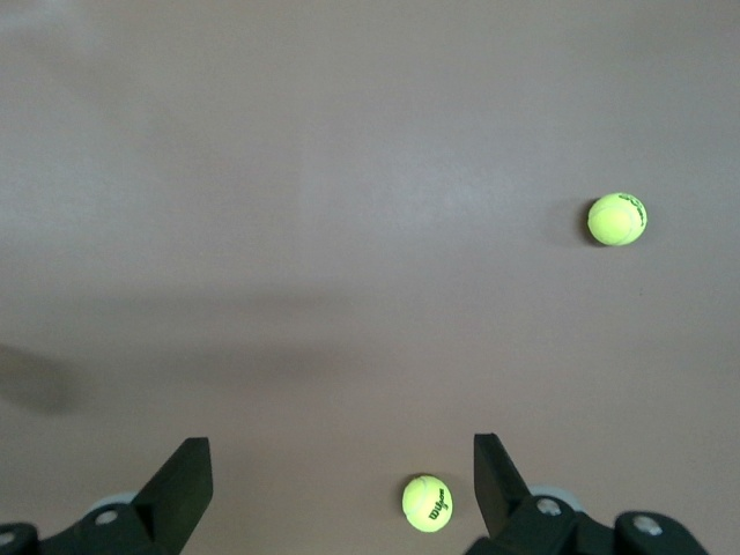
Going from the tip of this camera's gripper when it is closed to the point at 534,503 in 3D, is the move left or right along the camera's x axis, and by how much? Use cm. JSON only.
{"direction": "right", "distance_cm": 5.0}

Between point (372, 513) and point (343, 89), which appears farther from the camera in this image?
point (372, 513)

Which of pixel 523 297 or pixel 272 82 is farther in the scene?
pixel 523 297

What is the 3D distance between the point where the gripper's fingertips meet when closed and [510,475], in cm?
6.5

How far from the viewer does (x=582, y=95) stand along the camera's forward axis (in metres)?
0.583

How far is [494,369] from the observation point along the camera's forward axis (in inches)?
24.61

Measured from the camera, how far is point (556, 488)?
0.647 meters

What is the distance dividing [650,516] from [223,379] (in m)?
0.593

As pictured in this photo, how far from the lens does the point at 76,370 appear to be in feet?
2.021

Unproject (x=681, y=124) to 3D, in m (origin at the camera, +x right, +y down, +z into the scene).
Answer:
(0.411, -0.206, 0.589)

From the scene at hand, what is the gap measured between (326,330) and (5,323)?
1.443 ft

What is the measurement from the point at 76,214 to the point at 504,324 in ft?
1.957

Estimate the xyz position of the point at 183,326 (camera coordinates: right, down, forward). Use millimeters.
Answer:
(-260, 65, 611)

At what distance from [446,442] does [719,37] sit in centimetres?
64.7

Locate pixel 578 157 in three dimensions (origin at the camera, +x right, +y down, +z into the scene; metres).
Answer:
(0.275, -0.162, 0.593)

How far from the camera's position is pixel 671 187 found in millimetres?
599

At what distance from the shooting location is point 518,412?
63.3 centimetres

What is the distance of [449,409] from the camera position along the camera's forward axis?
0.631m

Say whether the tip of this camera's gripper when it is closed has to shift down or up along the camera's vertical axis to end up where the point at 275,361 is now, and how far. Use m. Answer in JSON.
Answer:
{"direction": "down", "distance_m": 0.054}

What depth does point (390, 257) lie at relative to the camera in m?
0.605

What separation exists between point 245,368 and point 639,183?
59.3 centimetres

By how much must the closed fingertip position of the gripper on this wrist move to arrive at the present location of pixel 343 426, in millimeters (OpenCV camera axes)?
(-30, 148, 468)

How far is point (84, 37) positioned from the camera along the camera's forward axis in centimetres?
56.6

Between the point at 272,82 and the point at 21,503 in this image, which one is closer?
the point at 272,82

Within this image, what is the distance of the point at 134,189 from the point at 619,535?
2.099ft
